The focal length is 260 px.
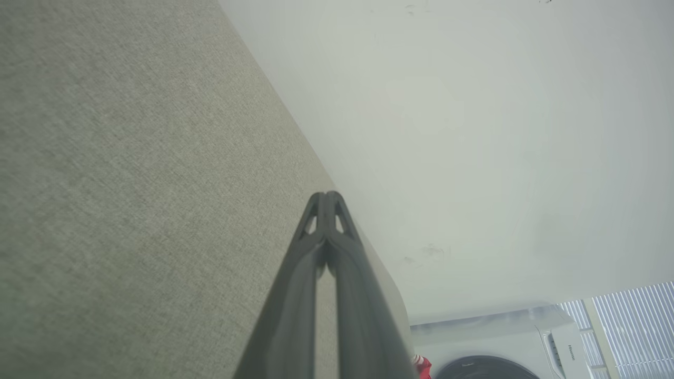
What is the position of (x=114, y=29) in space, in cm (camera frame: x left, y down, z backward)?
(14.9, -10.0, -16.5)

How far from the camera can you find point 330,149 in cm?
68.5

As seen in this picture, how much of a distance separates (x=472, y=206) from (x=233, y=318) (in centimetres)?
74.9

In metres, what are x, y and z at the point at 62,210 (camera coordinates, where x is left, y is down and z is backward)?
(0.132, 0.015, -0.117)

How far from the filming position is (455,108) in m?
0.59

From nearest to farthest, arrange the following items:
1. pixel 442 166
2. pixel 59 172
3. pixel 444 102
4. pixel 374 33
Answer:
pixel 59 172, pixel 374 33, pixel 444 102, pixel 442 166

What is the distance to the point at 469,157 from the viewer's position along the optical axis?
663 mm

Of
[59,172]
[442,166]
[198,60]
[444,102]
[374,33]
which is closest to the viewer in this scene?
[59,172]

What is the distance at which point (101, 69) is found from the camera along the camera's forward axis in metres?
0.15

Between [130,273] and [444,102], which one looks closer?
[130,273]

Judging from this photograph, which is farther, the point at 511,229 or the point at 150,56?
the point at 511,229

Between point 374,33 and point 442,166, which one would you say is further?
point 442,166

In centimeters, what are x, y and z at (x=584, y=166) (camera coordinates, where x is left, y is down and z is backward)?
(-64.2, -3.3, -64.8)

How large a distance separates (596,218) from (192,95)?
1.06 metres

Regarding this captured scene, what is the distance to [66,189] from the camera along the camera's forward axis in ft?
0.40

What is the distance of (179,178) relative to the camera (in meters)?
0.18

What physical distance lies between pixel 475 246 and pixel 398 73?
0.65 m

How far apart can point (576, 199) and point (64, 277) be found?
1.01 metres

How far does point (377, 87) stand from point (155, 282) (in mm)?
546

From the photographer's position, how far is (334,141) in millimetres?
668

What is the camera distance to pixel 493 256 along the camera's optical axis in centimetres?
89.4

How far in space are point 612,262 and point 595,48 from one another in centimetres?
77.6

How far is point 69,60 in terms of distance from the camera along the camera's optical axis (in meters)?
0.14
